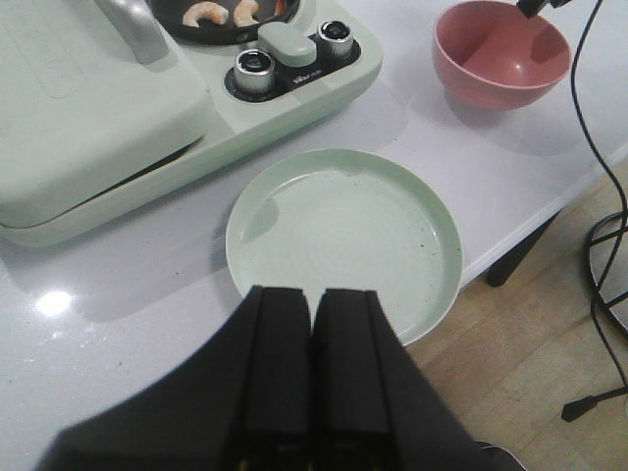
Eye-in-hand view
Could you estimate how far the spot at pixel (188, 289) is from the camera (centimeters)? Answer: approximately 36.6 centimeters
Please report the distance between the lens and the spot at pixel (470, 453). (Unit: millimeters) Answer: approximately 66 millimeters
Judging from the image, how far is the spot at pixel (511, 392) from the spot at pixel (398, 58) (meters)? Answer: approximately 0.918 meters
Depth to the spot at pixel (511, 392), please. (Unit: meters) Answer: approximately 1.135 meters
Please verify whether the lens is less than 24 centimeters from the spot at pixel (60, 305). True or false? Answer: false
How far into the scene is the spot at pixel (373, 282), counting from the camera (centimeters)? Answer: approximately 37.6 centimeters
